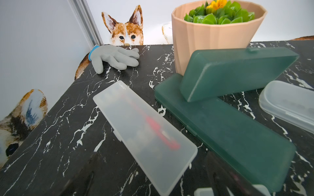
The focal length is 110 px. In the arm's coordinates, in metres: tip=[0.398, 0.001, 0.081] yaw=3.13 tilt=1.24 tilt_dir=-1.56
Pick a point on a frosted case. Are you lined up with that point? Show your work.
Frosted case: pixel (144, 133)
Spot straight below the gripper: (156, 171)
Gap right in the picture ≈ -0.017 m
Gap up in the picture ≈ 0.045 m
Picture right, in the arm's axes = (cos(yaw), sin(yaw)) = (cos(3.13), sin(3.13)) = (-1.000, 0.012)
Picture up, in the arm's axes = (-sin(yaw), cos(yaw)) = (-0.012, -1.000)
Move = gap right × picture right + gap up × picture up = -0.017 × (-1.000, 0.012) + 0.045 × (-0.012, -1.000) = (0.016, -0.045) m
Goal = tip + move = (0.398, 0.001) + (0.016, -0.045) = (0.414, -0.044) m
Length of the move = √(0.016² + (-0.045)²) = 0.048 m
Lined up (within 0.02 m)? 0.048 ≥ 0.02, so no
